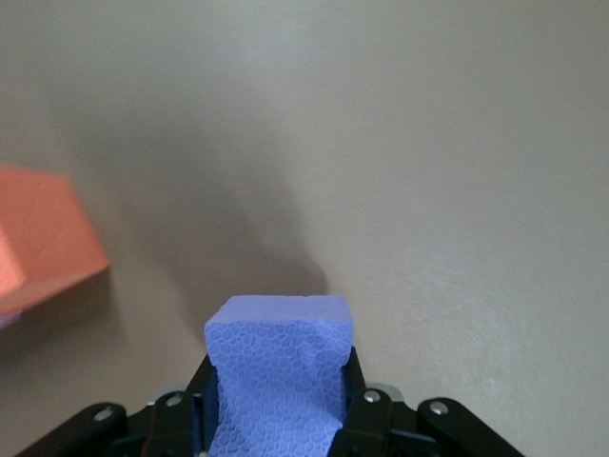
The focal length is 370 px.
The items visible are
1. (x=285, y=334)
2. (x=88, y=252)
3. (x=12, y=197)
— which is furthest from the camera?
(x=88, y=252)

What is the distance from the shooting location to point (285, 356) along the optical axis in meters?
0.135

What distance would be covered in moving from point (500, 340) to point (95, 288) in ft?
0.777

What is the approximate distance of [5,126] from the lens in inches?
8.55

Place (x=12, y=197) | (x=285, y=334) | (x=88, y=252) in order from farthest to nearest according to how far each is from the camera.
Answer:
(x=88, y=252) → (x=12, y=197) → (x=285, y=334)

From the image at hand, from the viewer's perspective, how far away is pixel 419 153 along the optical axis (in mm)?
206

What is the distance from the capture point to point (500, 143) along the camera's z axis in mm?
204

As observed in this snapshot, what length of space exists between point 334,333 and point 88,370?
0.168 meters

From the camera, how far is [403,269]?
0.209 m

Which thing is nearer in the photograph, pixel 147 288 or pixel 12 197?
pixel 12 197

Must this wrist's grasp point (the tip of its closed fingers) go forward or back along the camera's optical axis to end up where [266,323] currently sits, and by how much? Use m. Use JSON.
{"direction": "back", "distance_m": 0.030}

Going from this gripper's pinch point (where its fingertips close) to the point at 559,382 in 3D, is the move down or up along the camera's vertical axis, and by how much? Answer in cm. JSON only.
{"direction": "down", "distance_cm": 2.7}

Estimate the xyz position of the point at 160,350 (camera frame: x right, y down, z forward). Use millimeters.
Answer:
(-86, 71, 214)

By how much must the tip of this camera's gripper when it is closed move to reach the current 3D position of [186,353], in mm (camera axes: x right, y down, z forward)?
(-59, 12, 50)

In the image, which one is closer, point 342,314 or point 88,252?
point 342,314

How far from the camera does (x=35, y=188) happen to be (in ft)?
0.612

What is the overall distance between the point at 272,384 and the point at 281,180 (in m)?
0.113

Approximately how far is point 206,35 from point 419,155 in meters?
0.139

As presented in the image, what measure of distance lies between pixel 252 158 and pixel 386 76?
0.088 metres

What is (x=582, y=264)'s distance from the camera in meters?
0.205

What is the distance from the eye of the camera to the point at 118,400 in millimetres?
216

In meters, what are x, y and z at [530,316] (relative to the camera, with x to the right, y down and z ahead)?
(0.127, 0.049, 0.208)

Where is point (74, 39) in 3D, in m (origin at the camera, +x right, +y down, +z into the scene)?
(-0.136, -0.111, 0.213)

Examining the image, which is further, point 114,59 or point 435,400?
point 114,59

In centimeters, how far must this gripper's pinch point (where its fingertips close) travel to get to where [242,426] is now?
3.3

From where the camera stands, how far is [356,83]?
0.206m

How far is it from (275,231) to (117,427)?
0.412 feet
